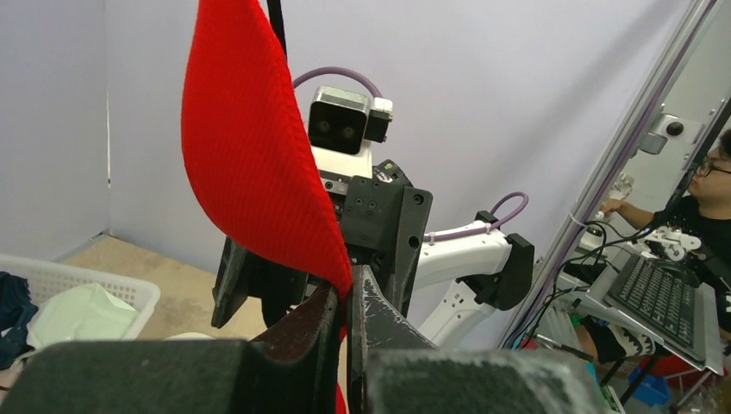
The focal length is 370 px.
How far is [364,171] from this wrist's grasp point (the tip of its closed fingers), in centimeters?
14.8

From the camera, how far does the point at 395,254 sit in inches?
9.47

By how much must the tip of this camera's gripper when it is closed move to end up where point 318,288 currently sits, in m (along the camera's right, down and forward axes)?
(-0.009, 0.000, -0.030)

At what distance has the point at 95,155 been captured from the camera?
0.84 metres

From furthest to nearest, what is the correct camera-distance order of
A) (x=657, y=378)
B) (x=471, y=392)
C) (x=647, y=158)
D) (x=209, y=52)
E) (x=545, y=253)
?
(x=657, y=378)
(x=545, y=253)
(x=647, y=158)
(x=209, y=52)
(x=471, y=392)

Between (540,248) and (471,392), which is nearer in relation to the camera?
(471,392)

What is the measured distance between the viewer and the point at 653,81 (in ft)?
1.97

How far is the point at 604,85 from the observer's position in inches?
25.18

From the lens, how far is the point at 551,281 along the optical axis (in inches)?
30.13

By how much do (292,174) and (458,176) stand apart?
0.67 meters

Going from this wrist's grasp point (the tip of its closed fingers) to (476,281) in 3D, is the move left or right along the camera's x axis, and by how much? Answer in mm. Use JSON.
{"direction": "right", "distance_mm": 159}

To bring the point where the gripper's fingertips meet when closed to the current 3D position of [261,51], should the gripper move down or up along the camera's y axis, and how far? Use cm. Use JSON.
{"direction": "up", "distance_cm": 7.0}

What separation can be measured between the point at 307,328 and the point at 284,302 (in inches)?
7.18

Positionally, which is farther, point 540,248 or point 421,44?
point 540,248

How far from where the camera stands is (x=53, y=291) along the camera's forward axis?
65.6 cm

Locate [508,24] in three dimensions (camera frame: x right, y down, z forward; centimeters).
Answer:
(23.6, -32.0, 63.2)

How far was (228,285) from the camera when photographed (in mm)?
194

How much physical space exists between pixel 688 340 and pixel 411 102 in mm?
592

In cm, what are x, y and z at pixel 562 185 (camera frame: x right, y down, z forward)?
(37.2, -4.8, 71.6)

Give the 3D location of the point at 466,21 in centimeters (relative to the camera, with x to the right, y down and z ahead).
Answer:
(16.7, -32.9, 64.2)

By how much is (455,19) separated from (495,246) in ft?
1.36

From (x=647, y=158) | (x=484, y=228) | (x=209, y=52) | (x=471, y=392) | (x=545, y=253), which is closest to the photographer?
(x=471, y=392)

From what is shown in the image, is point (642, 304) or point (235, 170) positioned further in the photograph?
point (642, 304)

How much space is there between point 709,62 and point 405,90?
19.48 inches

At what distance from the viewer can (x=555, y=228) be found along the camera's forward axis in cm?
75.1

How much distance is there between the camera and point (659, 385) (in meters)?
2.04

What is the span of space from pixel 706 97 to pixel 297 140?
2.547ft
